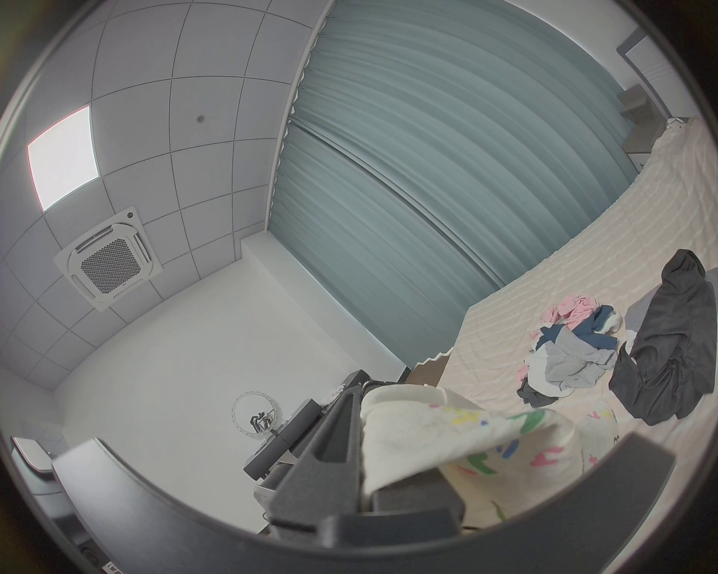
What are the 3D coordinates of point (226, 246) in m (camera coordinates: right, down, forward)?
(-1.829, -0.566, 2.316)

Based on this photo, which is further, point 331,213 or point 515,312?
point 331,213

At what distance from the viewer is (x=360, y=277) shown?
2157mm

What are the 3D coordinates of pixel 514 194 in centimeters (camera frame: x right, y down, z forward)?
(100.8, -59.7, 96.6)

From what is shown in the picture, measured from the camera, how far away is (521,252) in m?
1.10

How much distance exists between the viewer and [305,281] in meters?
2.53

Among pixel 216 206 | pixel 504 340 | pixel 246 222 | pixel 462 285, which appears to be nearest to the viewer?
pixel 504 340

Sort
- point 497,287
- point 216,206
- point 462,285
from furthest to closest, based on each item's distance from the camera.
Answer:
point 216,206, point 462,285, point 497,287

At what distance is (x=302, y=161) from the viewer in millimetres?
1779

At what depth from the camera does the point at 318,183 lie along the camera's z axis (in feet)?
5.97

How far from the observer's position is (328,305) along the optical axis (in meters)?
2.49

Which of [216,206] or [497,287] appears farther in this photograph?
[216,206]

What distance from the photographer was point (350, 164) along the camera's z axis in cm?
151.2

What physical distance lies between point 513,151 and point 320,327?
95.51 inches

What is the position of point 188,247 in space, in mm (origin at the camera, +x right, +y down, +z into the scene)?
(-1997, -464, 1782)

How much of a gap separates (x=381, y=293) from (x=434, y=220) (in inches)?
38.82

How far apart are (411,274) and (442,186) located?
81.4cm

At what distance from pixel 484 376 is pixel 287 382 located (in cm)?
209.7

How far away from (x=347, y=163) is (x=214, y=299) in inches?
92.65

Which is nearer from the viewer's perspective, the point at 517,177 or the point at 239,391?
the point at 517,177

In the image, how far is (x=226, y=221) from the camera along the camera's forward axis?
79.78 inches

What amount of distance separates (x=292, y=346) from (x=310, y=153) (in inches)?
87.95

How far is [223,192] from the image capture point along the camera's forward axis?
171.5 centimetres
